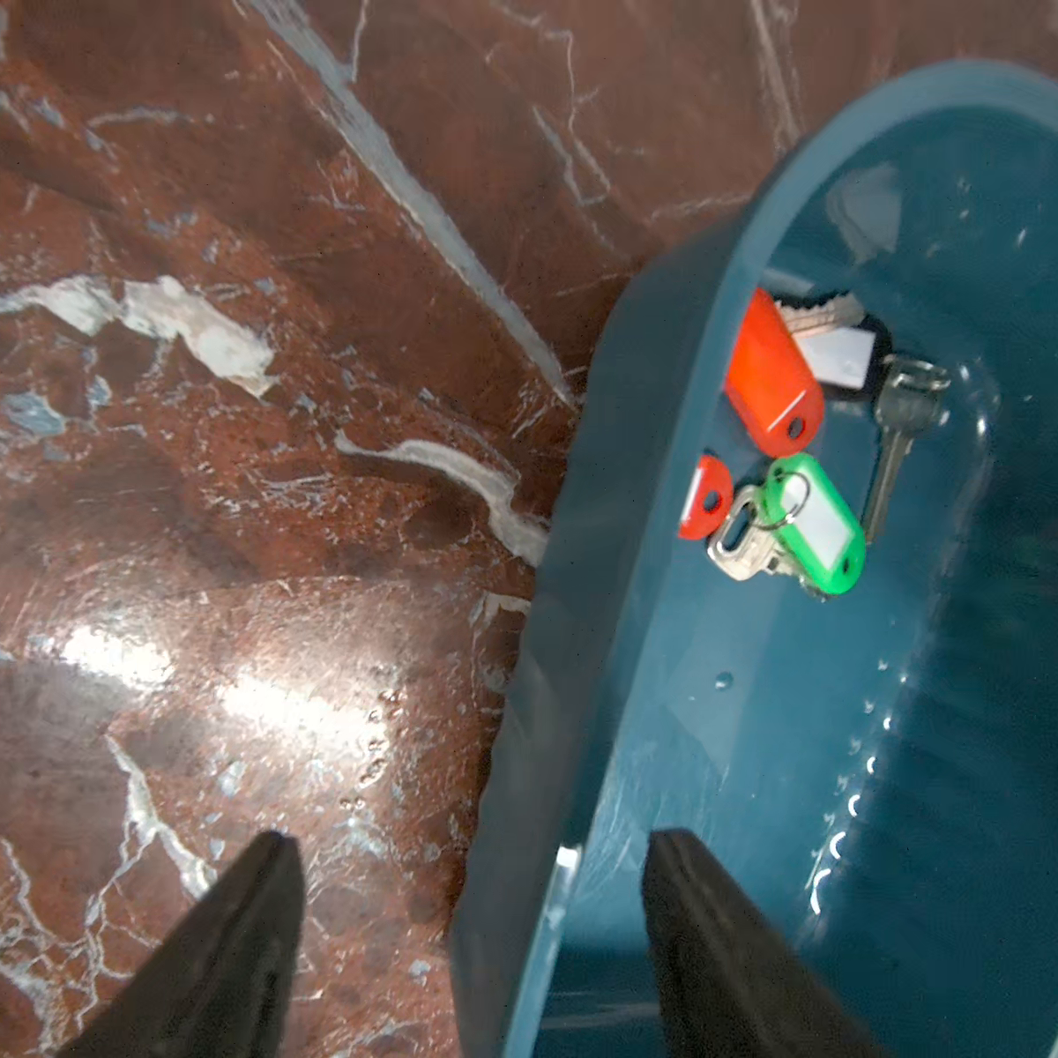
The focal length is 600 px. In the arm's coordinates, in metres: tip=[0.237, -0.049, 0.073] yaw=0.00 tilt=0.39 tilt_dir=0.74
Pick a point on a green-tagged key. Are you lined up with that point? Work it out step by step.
Green-tagged key: pixel (819, 531)
Where the gripper would land: (401, 679)
Gap right in the image ≈ 0.122 m
Gap up in the image ≈ 0.031 m
Image right, in the arm's axes = (cos(yaw), sin(yaw)) = (cos(0.00), sin(0.00)) = (1.000, 0.000)
Image up, in the arm's axes = (-sin(yaw), cos(yaw)) = (0.000, 1.000)
Move = gap right × image right + gap up × image up = 0.122 × (1.000, 0.000) + 0.031 × (0.000, 1.000) = (0.122, 0.031) m
Target = tip + move = (0.237, -0.049) + (0.122, 0.031) = (0.359, -0.018) m
Length of the move = √(0.122² + 0.031²) = 0.126 m
Lined up (within 0.02 m)? 0.126 ≥ 0.02, so no
